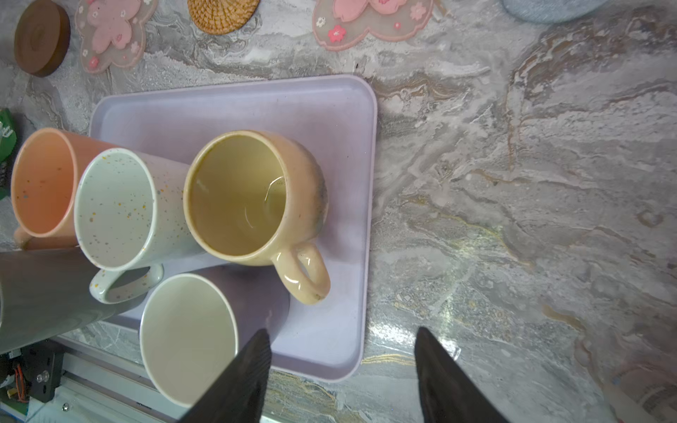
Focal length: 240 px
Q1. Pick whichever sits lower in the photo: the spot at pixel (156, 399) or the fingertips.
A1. the spot at pixel (156, 399)

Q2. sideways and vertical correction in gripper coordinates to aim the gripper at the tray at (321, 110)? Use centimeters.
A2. 2.1 cm left / 6.2 cm up

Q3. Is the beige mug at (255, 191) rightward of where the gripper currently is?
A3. no

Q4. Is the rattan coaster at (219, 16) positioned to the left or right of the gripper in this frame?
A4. left

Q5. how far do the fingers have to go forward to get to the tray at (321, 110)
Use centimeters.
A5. about 19.7 cm

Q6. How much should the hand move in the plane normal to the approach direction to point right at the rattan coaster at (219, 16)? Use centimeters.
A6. 14.5 cm left / 15.2 cm up

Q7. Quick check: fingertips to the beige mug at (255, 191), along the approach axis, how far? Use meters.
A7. about 0.146 m

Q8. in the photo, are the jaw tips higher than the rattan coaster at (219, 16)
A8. no

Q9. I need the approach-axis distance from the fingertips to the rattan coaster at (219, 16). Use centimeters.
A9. about 28.3 cm

